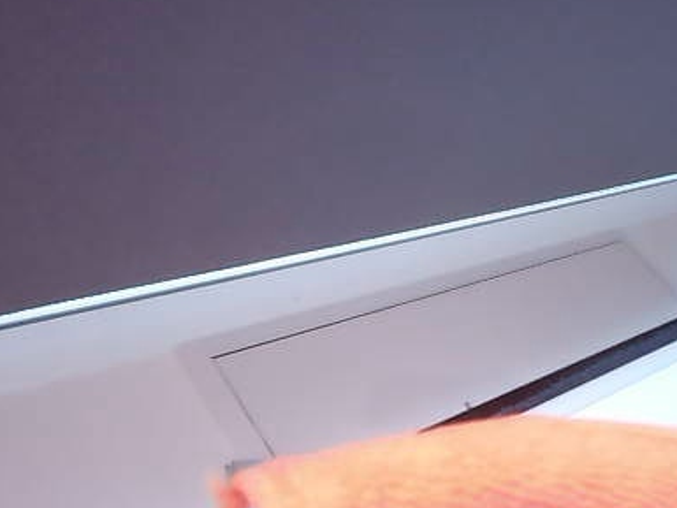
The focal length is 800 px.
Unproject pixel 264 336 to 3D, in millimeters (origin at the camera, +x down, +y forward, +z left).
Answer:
(43, 417, 38)

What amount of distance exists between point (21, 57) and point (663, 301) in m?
0.472

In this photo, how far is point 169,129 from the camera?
322 millimetres

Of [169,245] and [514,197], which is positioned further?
[514,197]

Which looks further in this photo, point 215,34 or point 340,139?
point 340,139

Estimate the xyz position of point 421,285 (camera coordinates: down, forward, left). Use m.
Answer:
(0.020, 0.492, -0.051)

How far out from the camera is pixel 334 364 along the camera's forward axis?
0.419 metres

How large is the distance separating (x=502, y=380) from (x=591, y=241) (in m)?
0.194

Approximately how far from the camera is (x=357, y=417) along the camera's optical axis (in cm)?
39.9

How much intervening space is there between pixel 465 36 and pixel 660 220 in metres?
0.367

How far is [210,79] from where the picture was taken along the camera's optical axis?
314mm

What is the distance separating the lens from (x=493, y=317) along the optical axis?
495mm

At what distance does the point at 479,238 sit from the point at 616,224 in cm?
15.4

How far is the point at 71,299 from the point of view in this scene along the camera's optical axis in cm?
36.9

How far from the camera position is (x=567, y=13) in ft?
1.353

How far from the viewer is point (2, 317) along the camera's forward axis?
0.359 m

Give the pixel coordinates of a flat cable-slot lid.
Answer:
(440,348)

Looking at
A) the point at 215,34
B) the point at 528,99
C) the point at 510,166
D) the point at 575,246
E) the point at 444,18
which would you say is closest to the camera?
the point at 215,34
